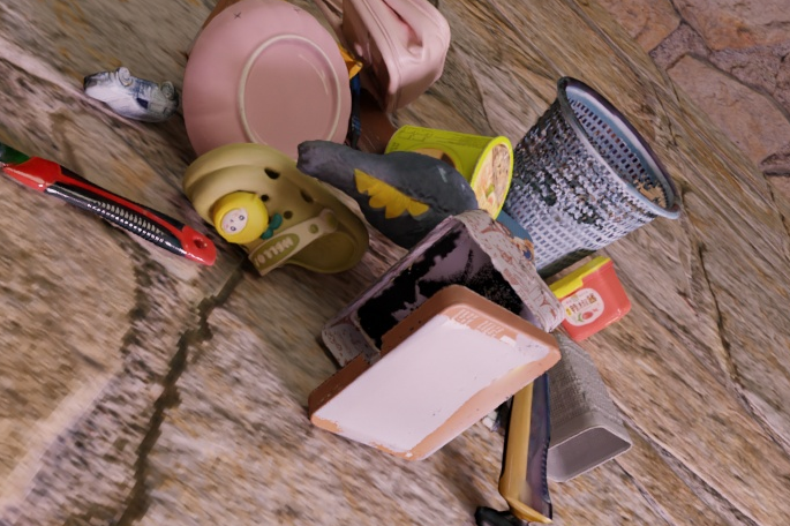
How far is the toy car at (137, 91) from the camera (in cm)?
93.2
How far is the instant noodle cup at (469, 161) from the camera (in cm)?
119.7
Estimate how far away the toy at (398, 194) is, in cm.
101.8
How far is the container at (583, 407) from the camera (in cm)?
106.2
